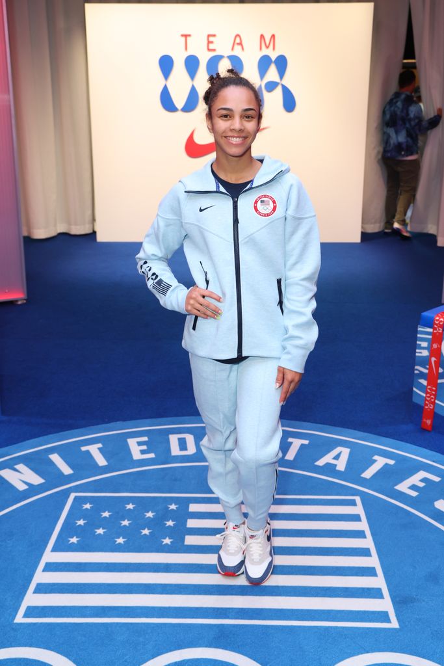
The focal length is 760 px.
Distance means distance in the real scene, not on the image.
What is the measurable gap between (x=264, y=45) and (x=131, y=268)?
272 cm

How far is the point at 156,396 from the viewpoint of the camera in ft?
13.5

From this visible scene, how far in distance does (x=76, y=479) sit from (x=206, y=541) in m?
0.72

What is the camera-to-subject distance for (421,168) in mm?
8461

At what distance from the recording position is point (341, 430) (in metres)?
3.67

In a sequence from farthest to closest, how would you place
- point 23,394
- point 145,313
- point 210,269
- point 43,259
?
point 43,259
point 145,313
point 23,394
point 210,269

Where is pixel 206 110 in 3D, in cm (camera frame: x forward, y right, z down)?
(240, -5, -70)

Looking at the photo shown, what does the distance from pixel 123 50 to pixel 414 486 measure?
6084 millimetres

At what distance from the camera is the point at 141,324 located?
537 cm

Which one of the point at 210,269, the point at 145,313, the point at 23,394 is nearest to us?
the point at 210,269

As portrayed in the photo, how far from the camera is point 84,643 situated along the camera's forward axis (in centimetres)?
222

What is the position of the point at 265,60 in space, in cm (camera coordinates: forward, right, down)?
(775, 45, -278)

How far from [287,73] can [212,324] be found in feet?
20.2

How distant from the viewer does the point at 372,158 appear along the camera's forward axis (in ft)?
28.3

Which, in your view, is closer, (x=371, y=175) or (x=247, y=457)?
(x=247, y=457)

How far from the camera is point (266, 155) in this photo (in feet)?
7.63

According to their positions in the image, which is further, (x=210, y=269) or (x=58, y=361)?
(x=58, y=361)

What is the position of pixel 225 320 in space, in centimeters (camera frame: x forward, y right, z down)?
(226, 1, -4)

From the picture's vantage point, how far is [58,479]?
3184 millimetres

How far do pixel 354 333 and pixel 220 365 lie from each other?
2.98 m

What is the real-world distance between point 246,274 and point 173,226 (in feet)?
1.04

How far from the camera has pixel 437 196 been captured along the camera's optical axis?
841cm
